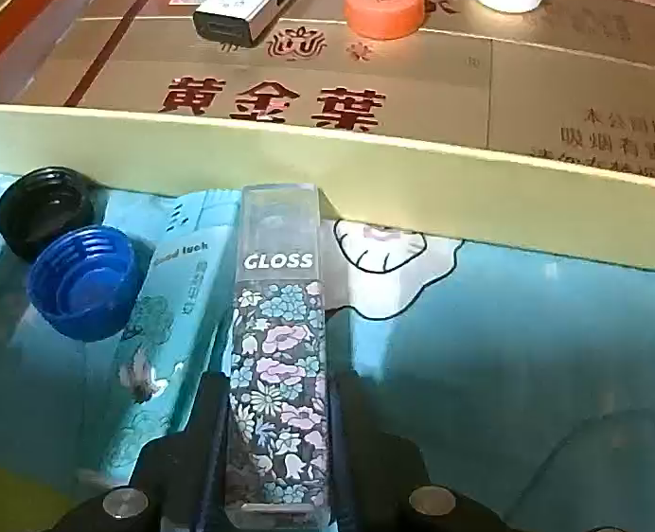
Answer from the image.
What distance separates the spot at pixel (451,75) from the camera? 18.7cm
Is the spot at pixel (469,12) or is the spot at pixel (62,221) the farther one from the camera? The spot at pixel (469,12)
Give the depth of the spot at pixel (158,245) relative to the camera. 14.8cm
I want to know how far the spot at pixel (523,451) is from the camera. 11.9cm
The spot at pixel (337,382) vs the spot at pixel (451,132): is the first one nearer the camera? Yes
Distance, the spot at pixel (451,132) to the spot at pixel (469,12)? 6.6cm
